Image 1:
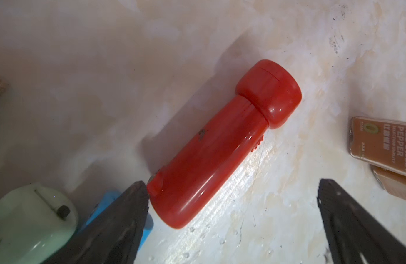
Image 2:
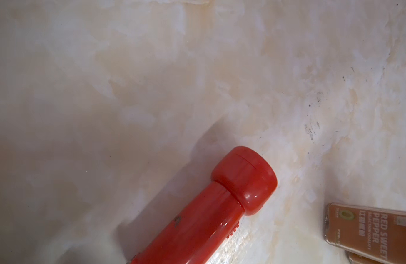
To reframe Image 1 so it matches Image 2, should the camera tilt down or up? up
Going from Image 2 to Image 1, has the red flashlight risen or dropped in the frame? risen
